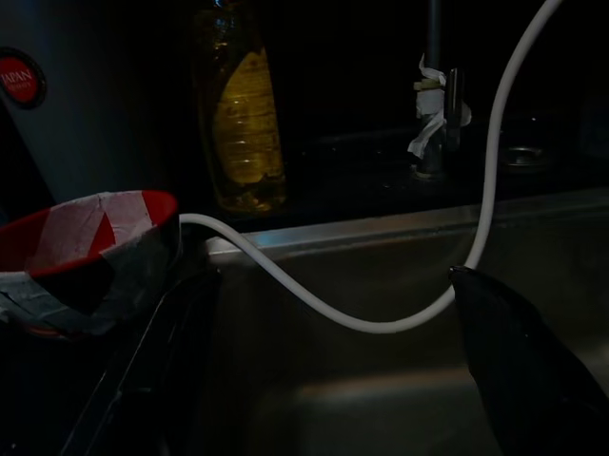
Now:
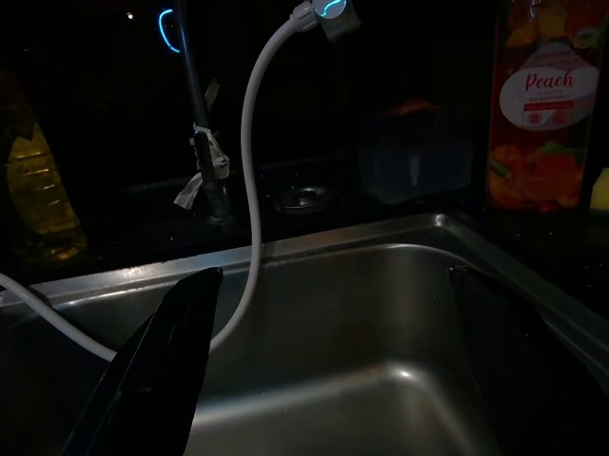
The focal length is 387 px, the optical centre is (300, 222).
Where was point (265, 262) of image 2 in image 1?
[492, 224]
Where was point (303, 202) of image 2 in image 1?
[519, 161]
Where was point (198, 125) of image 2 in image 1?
[428, 67]
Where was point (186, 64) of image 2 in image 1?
out of view
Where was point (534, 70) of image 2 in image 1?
out of view
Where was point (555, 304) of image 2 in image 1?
out of view
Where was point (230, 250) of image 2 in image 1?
[450, 208]
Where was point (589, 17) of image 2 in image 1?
out of view
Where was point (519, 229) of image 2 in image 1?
out of view
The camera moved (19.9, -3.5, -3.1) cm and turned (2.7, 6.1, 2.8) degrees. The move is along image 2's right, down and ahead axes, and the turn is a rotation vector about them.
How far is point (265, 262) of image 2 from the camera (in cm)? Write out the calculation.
Same point in image 1: (492, 224)
Lens distortion: small
Without the rotation = (492, 224) rotated by (-2.7, -6.1, -2.8) degrees = (444, 234)
Shift in x = 444 − 265 = 179 px
Pixels from centre = 444 − 300 = 144 px
Depth = (focal length × move right − pixels from centre × move ahead) ÷ shift = (387 × 19.9 − 144 × (-3.1)) ÷ 179 = (7701.3 − (-446.4)) ÷ 179 = 8147.7 ÷ 179 = 45.5 cm
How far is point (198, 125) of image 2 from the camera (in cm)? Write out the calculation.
Same point in image 1: (428, 67)
Lens distortion: small
Without the rotation = (428, 67) rotated by (-2.7, -6.1, -2.8) degrees = (375, 87)
Shift in x = 375 − 198 = 177 px
Pixels from centre = 375 − 300 = 75 px
Depth = (focal length × move right − pixels from centre × move ahead) ÷ shift = (387 × 19.9 − 75 × (-3.1)) ÷ 177 = (7701.3 − (-232.5)) ÷ 177 = 7933.8 ÷ 177 = 44.8 cm
